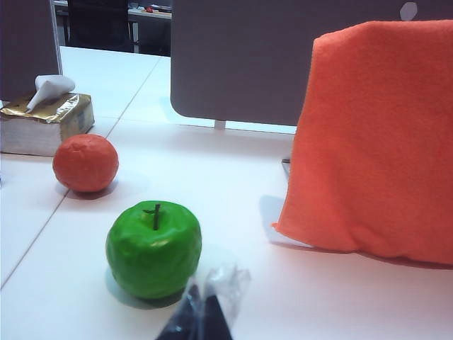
Would you need to subtract from the green apple's x-coordinate to reach the centre's x? -> no
Claim one: the green apple sits left of the orange ball. Claim two: the green apple sits right of the orange ball. Which claim is true, the first claim or the second claim? -> the second claim
Taking image rows numbered from the bottom, is the row of the orange ball minus the row of the green apple positive or negative? -> positive
If a sensor reports each object's distance from the lens in meters, which reading would be higher, the green apple or the orange ball? -> the orange ball
